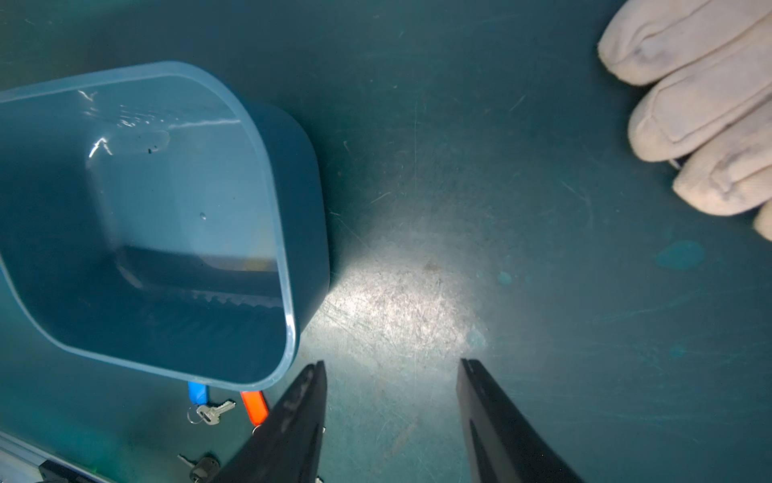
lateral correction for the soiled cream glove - Right: 4.9 in.
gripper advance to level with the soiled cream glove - 2.9 in.
